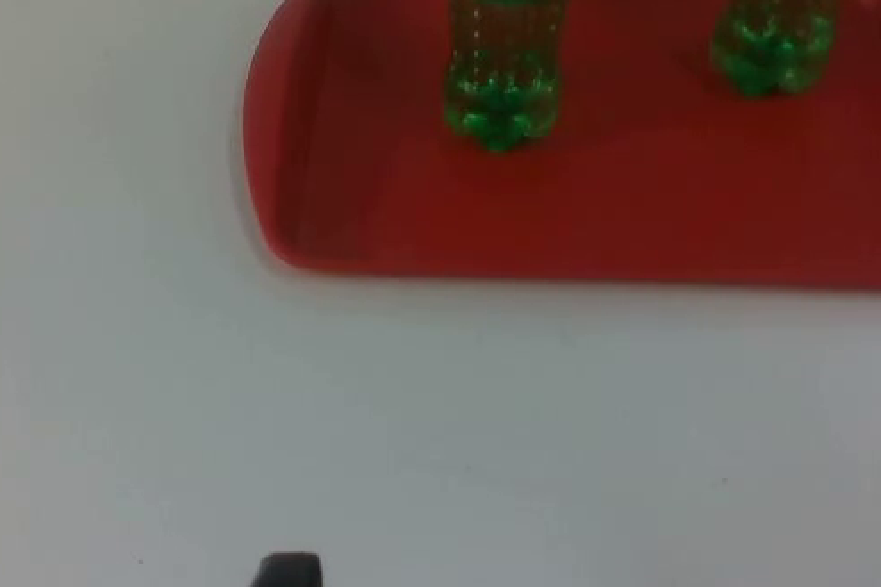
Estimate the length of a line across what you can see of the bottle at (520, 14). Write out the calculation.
True size ~ 5.3 cm
Edges: (450, 14), (563, 15)
Size in the image = sqrt((563 - 450)**2 + (15 - 14)**2) = 113 px
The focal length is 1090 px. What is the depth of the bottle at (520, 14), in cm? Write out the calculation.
Distance from the camera = focal length * true size / size in the image = 1090 * 5.3 / 113 = 51.1 cm
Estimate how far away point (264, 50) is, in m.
0.604
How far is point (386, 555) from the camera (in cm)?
43.4
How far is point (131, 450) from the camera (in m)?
0.471
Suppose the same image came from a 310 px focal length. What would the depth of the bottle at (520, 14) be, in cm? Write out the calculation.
Distance from the camera = focal length * true size / size in the image = 310 * 5.3 / 113 = 14.5 cm
